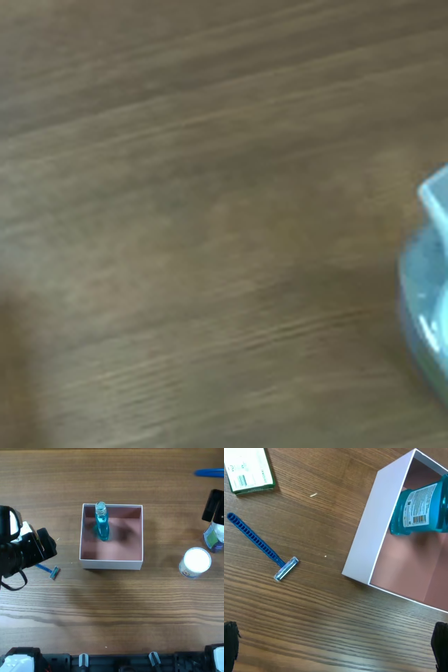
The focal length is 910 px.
> In the actual world, the surface at column 390, row 320 is how far from the surface at column 342, row 384? (in m) Reply in plain English.
The distance is about 0.034 m.
> Could you estimate how far the surface at column 435, row 295 is from the camera? (in m) Reply in plain English.
0.279 m, roughly.
> Estimate the distance between the camera and the surface at column 390, row 320. (in m) Reply in plain English.
Somewhere near 0.385 m.
> Which is farther from the spot the photo was taken from, the surface at column 222, row 93 or the surface at column 415, row 247? Reply in plain English.
The surface at column 222, row 93 lies farther out.
> Along the viewing direction, how far away is the surface at column 342, row 384? (in m) Reply in plain English.
Around 0.382 m.
> How far is the surface at column 222, row 93 from the surface at column 415, row 247? (in m) Reply in plain English.
About 0.154 m apart.
> If you stretched a string from the surface at column 435, row 295 straight to the surface at column 312, row 236, how long would it be? (in m) Reply in plain English.
About 0.123 m apart.
